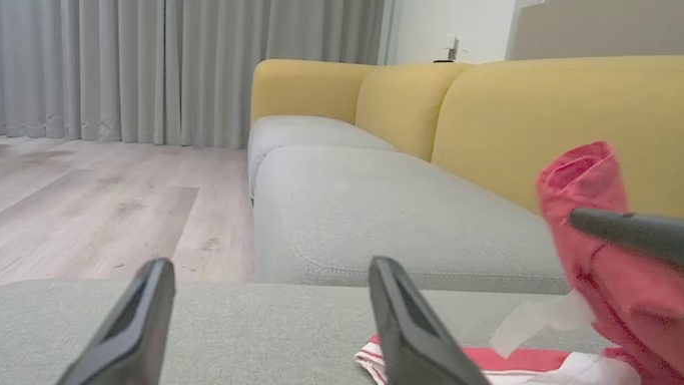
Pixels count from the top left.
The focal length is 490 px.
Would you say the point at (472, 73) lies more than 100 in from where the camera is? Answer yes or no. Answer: no
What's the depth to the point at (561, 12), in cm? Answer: ~174.0 cm
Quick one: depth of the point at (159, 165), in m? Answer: ~2.880 m
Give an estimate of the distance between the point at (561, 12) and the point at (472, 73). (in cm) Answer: ~36.5 cm
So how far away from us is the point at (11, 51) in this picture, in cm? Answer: ~332.9 cm
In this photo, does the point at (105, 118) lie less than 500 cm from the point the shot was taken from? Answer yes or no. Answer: yes
